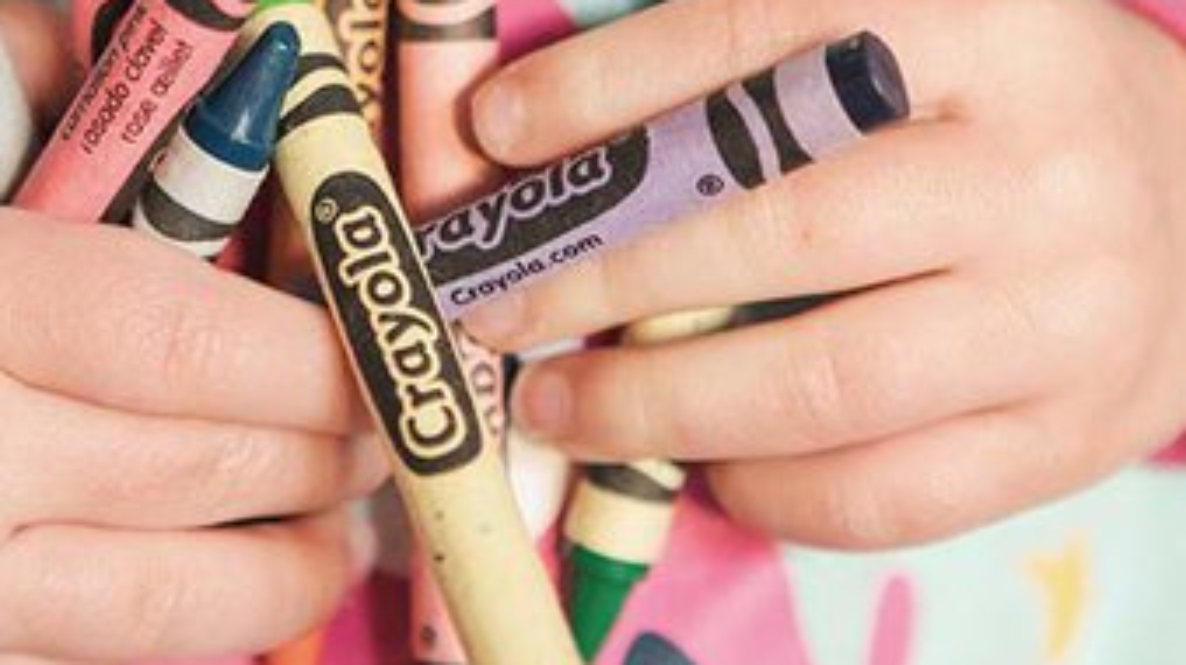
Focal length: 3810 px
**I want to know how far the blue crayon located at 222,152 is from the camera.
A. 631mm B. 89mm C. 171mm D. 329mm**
D. 329mm

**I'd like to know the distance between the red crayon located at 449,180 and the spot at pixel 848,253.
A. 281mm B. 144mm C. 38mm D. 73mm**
C. 38mm

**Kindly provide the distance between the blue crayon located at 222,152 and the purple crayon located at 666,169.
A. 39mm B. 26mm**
A. 39mm

